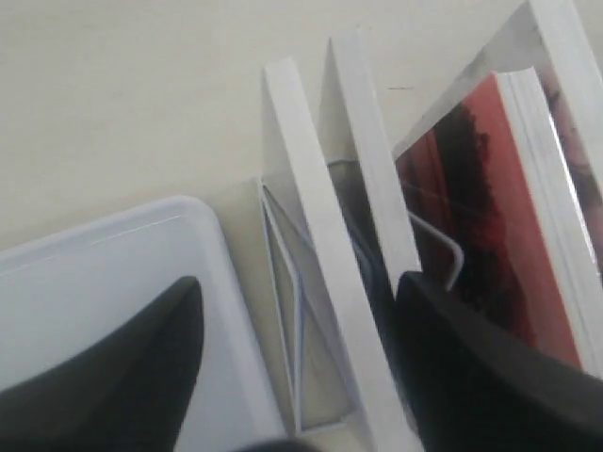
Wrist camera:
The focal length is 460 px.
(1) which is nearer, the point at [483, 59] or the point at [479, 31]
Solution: The point at [483, 59]
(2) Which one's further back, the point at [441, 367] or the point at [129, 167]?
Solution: The point at [129, 167]
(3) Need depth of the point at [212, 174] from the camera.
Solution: ~371 millimetres
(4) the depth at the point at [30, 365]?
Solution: ~326 millimetres
